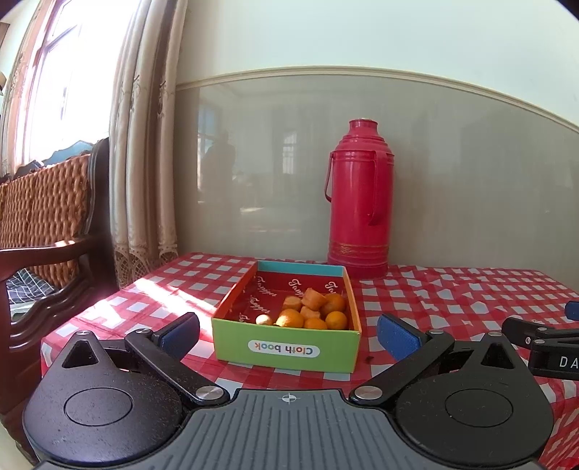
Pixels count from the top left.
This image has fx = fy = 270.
The red thermos near column 356, row 202 is how far from the tabletop near column 452, row 299? Report lengths in millimeters. Answer in a sentence.
The distance separating the tabletop near column 452, row 299 and the red thermos near column 356, row 202 is roughly 283 millimeters.
The fruits near column 311, row 312 are how far from the spot at column 161, row 39? Report lengths in millimeters. Answer in a sentence.
The distance separating the spot at column 161, row 39 and the fruits near column 311, row 312 is roughly 886 millimeters.
The box near column 286, row 347 is how far from the spot at column 301, row 238? Report lengths in millimeters. Answer in a sentence.
The distance separating the spot at column 301, row 238 and the box near column 286, row 347 is roughly 493 millimeters.
The spot at column 132, row 253 is how far from the spot at column 346, row 236? Report lengths in millimeters. Answer in a sentence.
The distance separating the spot at column 346, row 236 and the spot at column 132, row 253 is roughly 573 millimeters.
